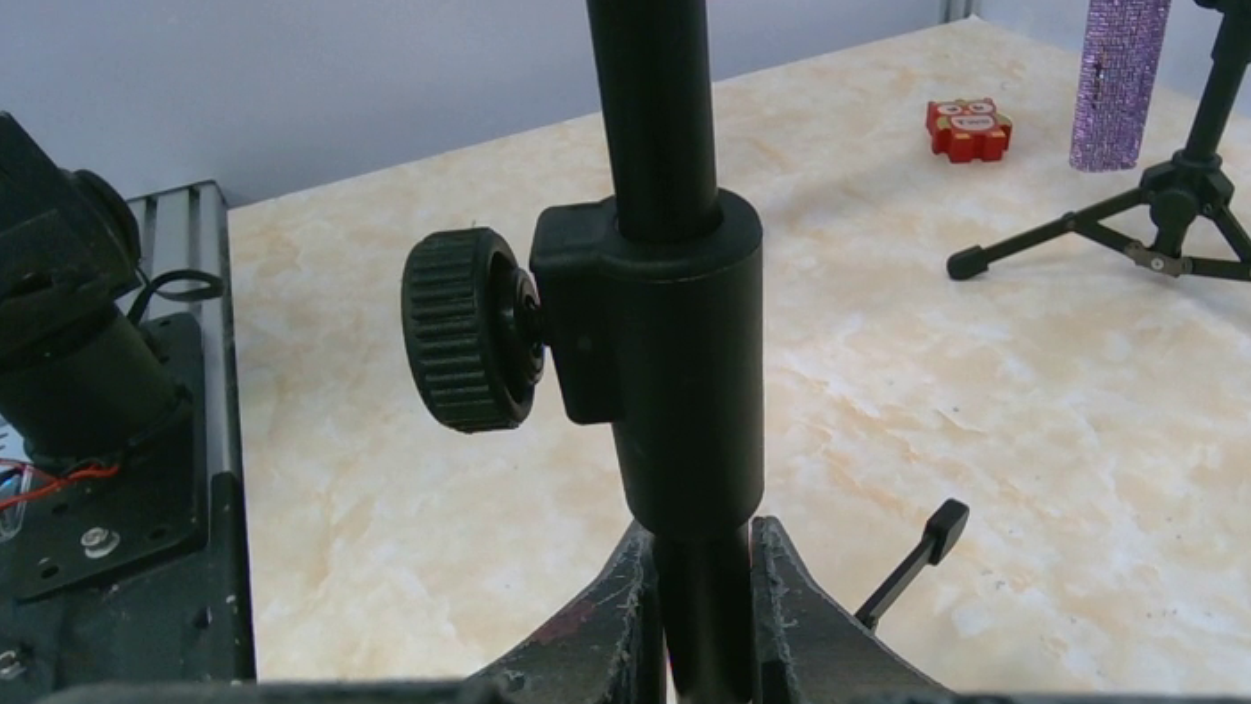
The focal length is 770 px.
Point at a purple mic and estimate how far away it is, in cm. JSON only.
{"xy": [1118, 147], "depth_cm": 42.1}
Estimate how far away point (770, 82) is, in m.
0.683
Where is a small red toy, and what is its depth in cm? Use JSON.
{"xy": [966, 122], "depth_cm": 55.4}
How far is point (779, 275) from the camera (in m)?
0.460
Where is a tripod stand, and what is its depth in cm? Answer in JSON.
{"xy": [1185, 188], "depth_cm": 38.0}
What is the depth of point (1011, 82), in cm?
64.9
